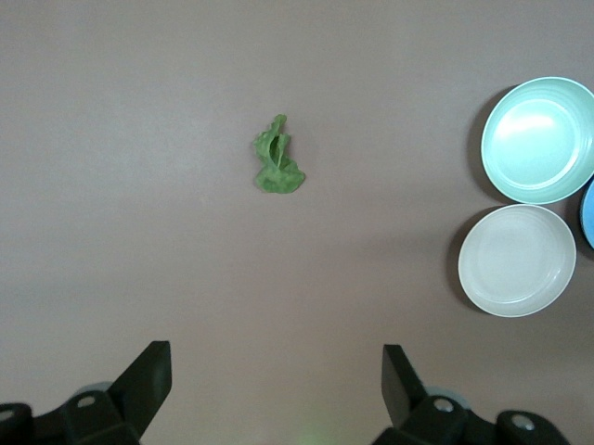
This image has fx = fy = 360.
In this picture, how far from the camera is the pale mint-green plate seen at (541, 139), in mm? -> Roughly 583mm from the viewpoint.
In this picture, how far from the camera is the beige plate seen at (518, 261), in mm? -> Roughly 620mm from the viewpoint.
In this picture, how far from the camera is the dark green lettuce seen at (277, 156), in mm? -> Roughly 564mm from the viewpoint.
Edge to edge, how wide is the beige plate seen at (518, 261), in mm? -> About 199mm, judging by the image.
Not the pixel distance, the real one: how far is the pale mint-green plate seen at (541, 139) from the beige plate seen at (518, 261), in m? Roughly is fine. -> Around 0.21m, point to point.
